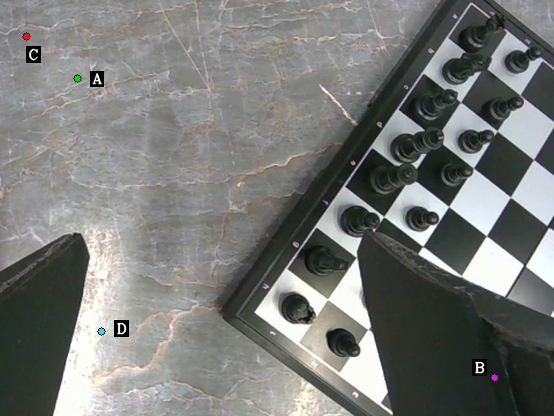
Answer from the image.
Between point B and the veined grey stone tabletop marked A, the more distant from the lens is the veined grey stone tabletop marked A.
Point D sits 29.8 cm from the camera.
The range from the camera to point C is 29.8 cm.
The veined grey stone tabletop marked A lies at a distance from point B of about 29.4 cm.
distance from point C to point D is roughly 19.3 cm
